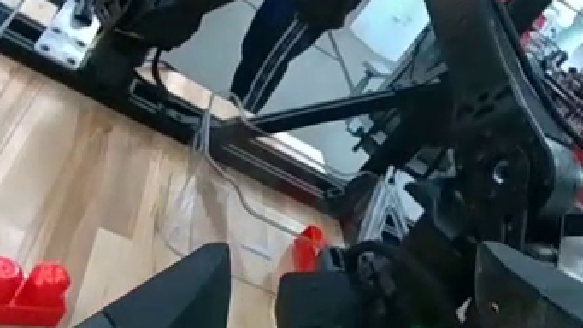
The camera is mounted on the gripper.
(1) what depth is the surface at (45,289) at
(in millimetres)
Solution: 377 millimetres
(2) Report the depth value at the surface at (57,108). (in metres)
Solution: 0.600 metres
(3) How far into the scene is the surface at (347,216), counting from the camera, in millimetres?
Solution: 768 millimetres
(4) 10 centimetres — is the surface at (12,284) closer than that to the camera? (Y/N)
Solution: N
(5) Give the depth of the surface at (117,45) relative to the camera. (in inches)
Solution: 25.1 inches
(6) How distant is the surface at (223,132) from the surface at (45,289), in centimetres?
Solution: 36.1 centimetres
